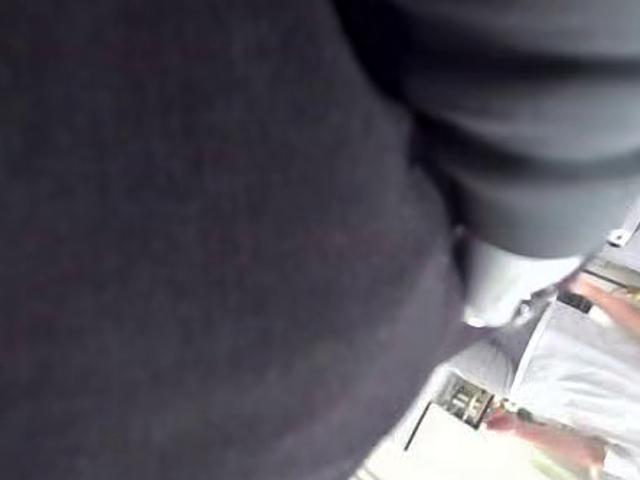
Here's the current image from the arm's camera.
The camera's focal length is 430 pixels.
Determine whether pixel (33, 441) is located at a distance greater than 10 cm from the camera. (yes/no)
No
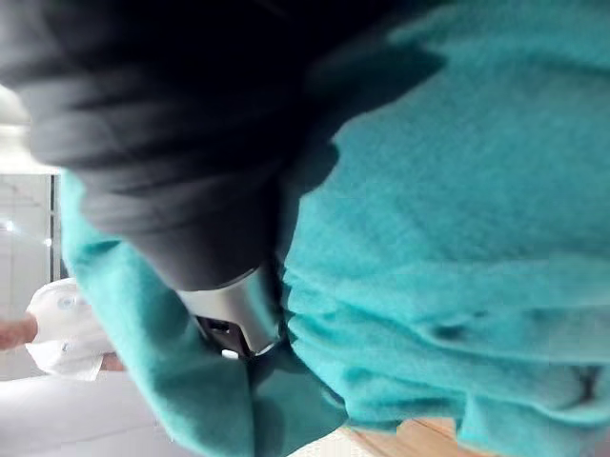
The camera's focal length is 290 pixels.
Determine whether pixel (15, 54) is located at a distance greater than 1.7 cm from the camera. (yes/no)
Yes
